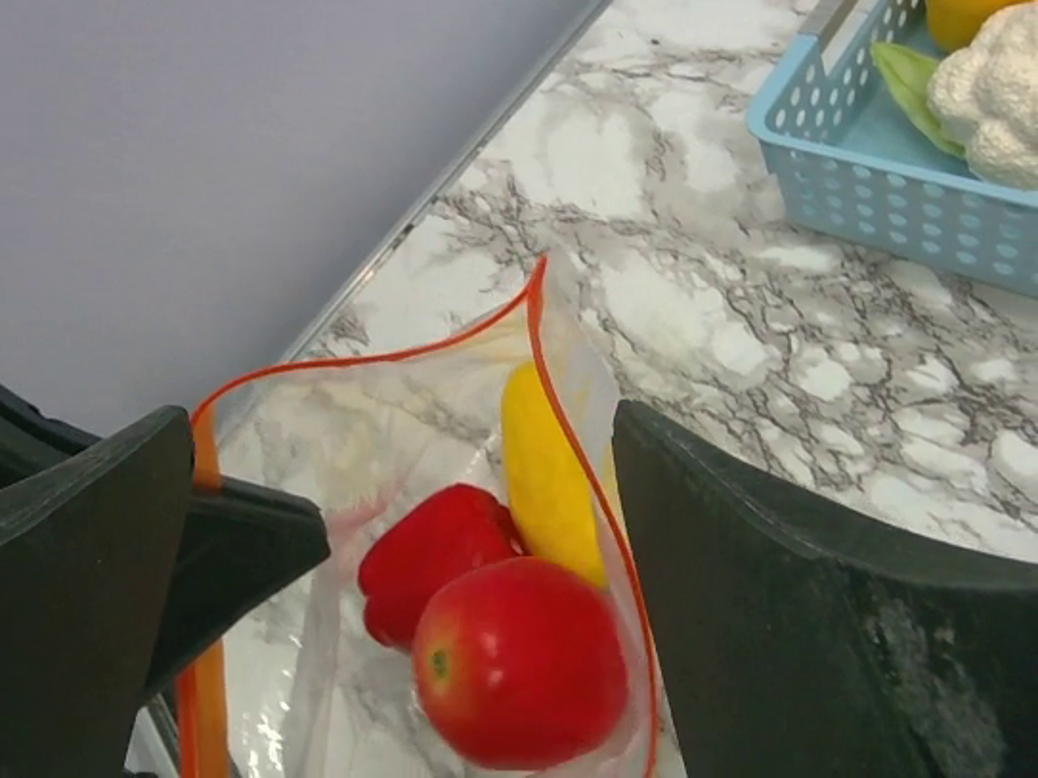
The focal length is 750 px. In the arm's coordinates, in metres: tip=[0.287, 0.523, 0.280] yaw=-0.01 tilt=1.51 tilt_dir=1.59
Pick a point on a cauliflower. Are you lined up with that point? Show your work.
Cauliflower: pixel (985, 88)
Where the gripper would land if lowered straight down: (679, 666)
Error right in the image ~ 0.194 m
Error up in the image ~ 0.203 m
Image right, in the arm's axes = (cos(yaw), sin(yaw)) = (cos(-0.01), sin(-0.01)) = (1.000, -0.010)
Image up, in the arm's axes = (-sin(yaw), cos(yaw)) = (0.010, 1.000)
Move = error right * image right + error up * image up = 0.194 * (1.000, -0.010) + 0.203 * (0.010, 1.000) = (0.196, 0.201) m
New position = tip + move = (0.287, 0.523) + (0.196, 0.201) = (0.483, 0.724) m
Distance to move = sqrt(0.196**2 + 0.201**2) = 0.281 m
Lined up (within 0.02 m)? 0.281 >= 0.02, so no
